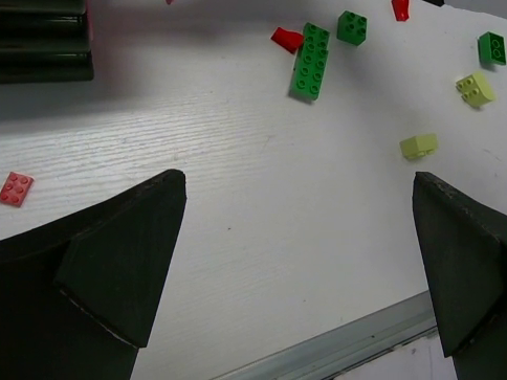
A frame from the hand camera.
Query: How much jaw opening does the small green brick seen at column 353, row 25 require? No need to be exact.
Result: 4 centimetres
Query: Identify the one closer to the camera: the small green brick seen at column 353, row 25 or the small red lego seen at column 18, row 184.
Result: the small red lego
